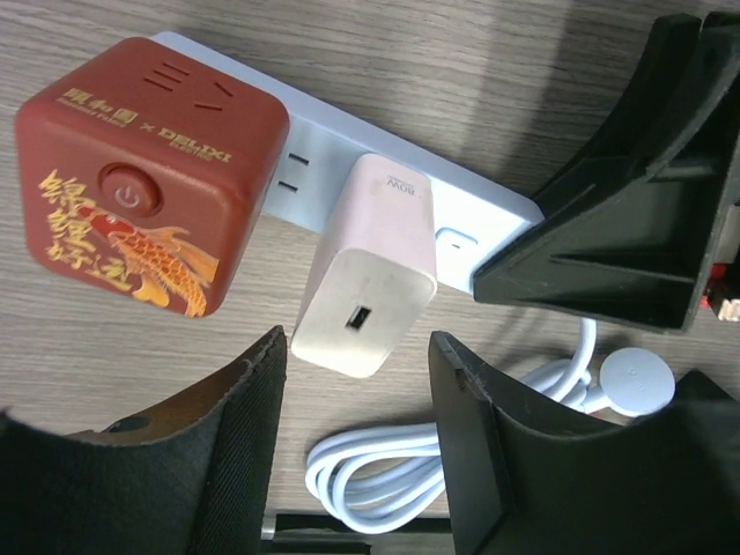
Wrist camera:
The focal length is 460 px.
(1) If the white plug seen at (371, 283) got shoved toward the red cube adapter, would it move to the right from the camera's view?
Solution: no
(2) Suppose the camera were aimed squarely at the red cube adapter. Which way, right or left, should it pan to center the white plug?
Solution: right
